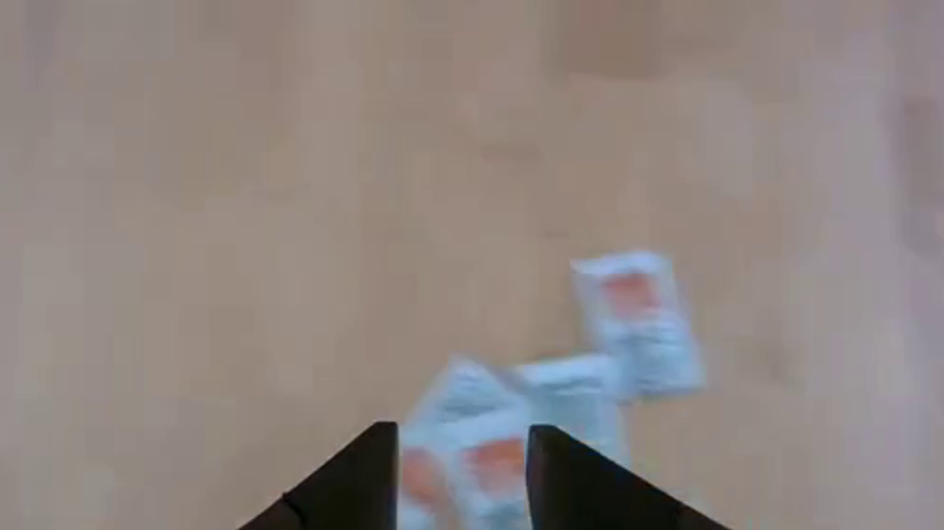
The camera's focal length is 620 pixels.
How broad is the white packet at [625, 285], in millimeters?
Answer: 35 mm wide.
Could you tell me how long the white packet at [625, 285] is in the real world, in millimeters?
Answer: My estimate is 54 mm.
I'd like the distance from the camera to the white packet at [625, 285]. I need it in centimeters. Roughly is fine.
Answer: The white packet at [625, 285] sits about 23 cm away.
